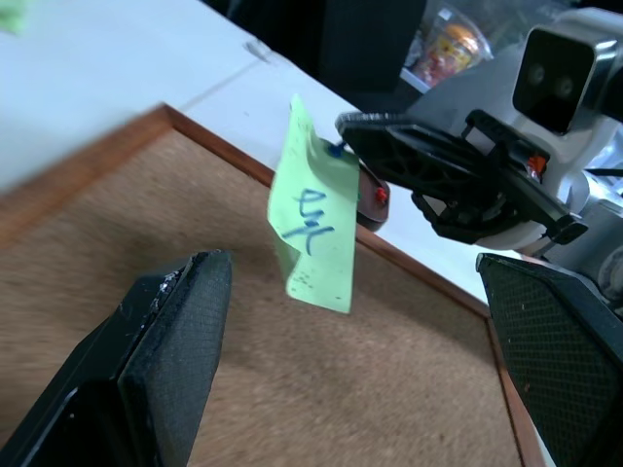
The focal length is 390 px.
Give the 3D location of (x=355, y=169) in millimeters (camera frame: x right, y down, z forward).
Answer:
(21, -31, 177)

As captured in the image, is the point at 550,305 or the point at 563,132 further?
the point at 563,132

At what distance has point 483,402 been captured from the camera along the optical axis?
0.726ft

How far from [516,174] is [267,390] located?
5.74 inches

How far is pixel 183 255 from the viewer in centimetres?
18.1

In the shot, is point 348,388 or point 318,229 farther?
point 348,388

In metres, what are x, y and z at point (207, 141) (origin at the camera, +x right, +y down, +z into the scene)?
(-0.069, -0.064, 0.256)

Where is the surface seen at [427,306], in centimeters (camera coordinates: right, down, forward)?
(8.0, 4.8, 26.3)

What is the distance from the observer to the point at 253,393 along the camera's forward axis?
15.2 cm

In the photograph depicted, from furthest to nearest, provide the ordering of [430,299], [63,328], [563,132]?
[430,299]
[563,132]
[63,328]

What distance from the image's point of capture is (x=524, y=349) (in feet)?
0.266

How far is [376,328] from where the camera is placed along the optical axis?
8.59 inches

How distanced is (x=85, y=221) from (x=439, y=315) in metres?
0.219

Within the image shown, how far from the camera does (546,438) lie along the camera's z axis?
73mm

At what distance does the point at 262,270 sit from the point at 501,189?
0.124 m

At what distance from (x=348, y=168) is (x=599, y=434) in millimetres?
134

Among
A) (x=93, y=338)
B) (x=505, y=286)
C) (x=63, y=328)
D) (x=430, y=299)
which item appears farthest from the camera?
(x=430, y=299)

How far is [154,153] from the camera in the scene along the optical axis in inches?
8.69

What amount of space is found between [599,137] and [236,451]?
0.208 m

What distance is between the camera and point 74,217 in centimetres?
16.4

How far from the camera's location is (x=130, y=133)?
0.219 meters

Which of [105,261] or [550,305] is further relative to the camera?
[105,261]

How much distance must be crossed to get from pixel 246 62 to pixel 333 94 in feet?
0.434
